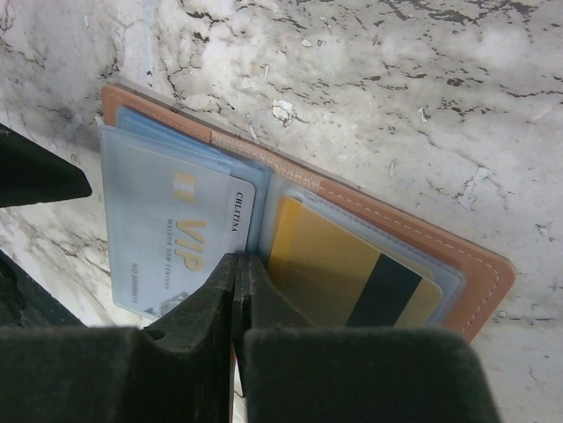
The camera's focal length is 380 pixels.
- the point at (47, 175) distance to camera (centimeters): 15
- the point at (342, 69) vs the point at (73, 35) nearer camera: point at (342, 69)
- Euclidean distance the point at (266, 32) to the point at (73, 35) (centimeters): 10
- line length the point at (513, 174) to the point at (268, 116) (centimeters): 7
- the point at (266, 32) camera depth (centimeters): 11
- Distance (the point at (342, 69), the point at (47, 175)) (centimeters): 13
